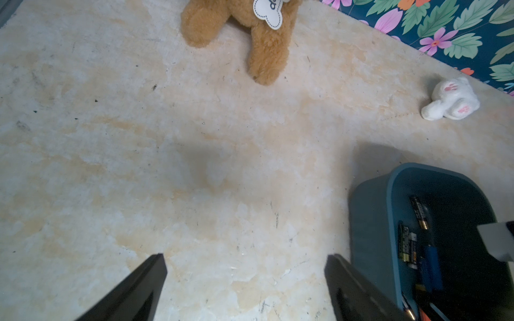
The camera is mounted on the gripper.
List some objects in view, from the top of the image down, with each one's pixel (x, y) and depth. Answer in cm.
- brown teddy bear: [271, 22]; 19.6 cm
- white plush toy: [455, 99]; 31.8 cm
- dark teal plastic bin: [456, 205]; 24.2 cm
- black AA battery: [420, 215]; 26.1 cm
- black AA battery: [403, 241]; 24.4 cm
- black AA battery: [412, 264]; 23.8 cm

